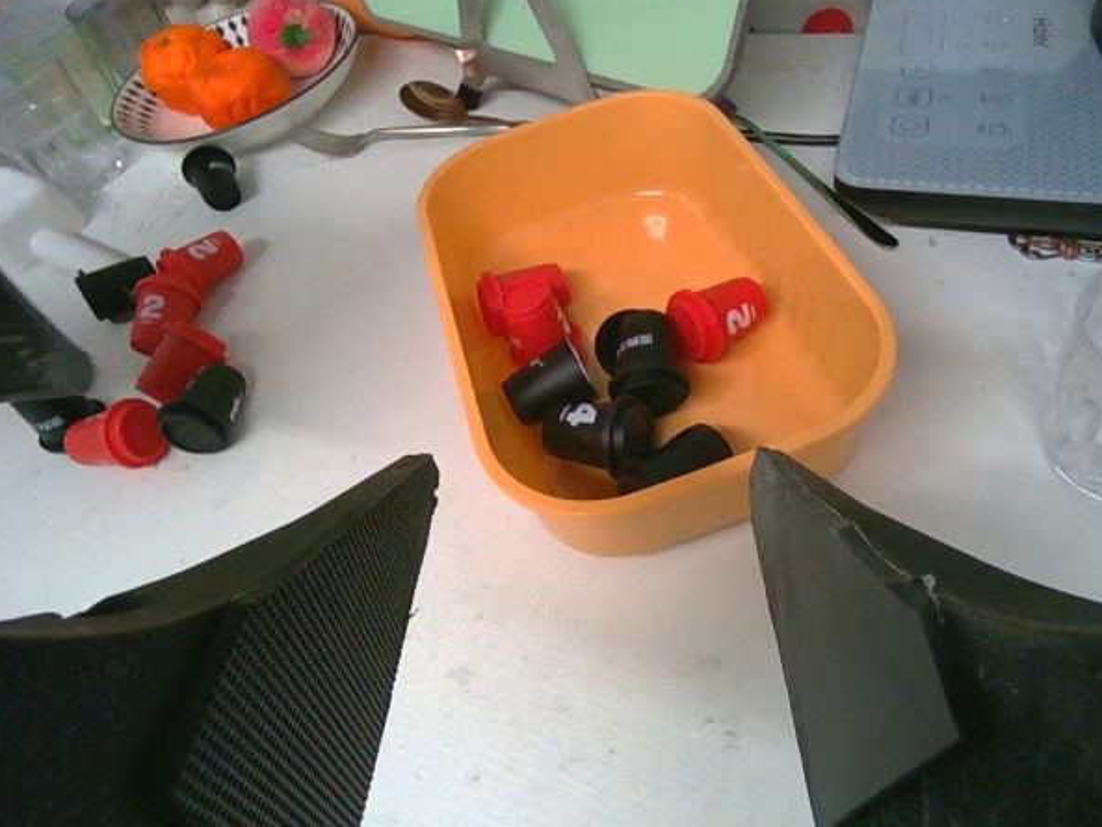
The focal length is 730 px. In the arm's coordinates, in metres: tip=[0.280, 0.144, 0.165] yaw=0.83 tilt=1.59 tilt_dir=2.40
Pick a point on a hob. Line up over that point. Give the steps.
Hob: pixel (997, 86)
Where the gripper would land: (664, 708)
Offset right in the picture ≈ 0.197 m
Offset up in the picture ≈ 0.275 m
Picture right, in the arm's axes = (cos(yaw), sin(yaw)) = (cos(0.83), sin(0.83)) = (0.675, 0.738)
Picture up, in the arm's axes = (-sin(yaw), cos(yaw)) = (-0.738, 0.675)
Move = offset right · picture right + offset up · picture up = 0.197 · (0.675, 0.738) + 0.275 · (-0.738, 0.675) = (-0.070, 0.331) m
Goal = tip + move = (0.280, 0.144) + (-0.070, 0.331) = (0.210, 0.475) m
Length of the move = √((-0.070)² + 0.331²) = 0.338 m
Lined up to begin with (within 0.02 m)? 0.338 ≥ 0.02, so no
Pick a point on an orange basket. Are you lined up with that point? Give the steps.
Orange basket: pixel (833, 316)
Where the gripper would land: (664, 708)
Offset right in the picture ≈ 0.087 m
Offset up in the picture ≈ 0.139 m
Picture right, in the arm's axes = (cos(yaw), sin(yaw)) = (cos(0.83), sin(0.83)) = (0.675, 0.738)
Picture up, in the arm's axes = (-sin(yaw), cos(yaw)) = (-0.738, 0.675)
Move = offset right · picture right + offset up · picture up = 0.087 · (0.675, 0.738) + 0.139 · (-0.738, 0.675) = (-0.044, 0.158) m
Goal = tip + move = (0.280, 0.144) + (-0.044, 0.158) = (0.236, 0.302) m
Length of the move = √((-0.044)² + 0.158²) = 0.164 m
Lined up (within 0.02 m)? 0.164 ≥ 0.02, so no
